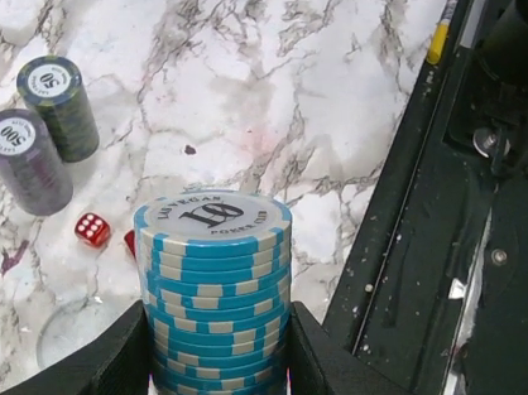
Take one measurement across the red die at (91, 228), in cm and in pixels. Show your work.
Real size ≈ 2.3 cm
Endpoints: (80, 218), (106, 241)
Size in the image = sqrt((106 - 80)^2 + (241 - 218)^2) = 35 px
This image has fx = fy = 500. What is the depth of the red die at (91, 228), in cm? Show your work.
Depth = focal length * real size / size in the image = 500 * 2.3 / 35 = 32.9 cm
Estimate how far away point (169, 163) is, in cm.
37.0
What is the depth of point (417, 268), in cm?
35.9
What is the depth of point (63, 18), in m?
0.413
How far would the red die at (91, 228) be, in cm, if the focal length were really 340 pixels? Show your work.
Depth = focal length * real size / size in the image = 340 * 2.3 / 35 = 22.3 cm
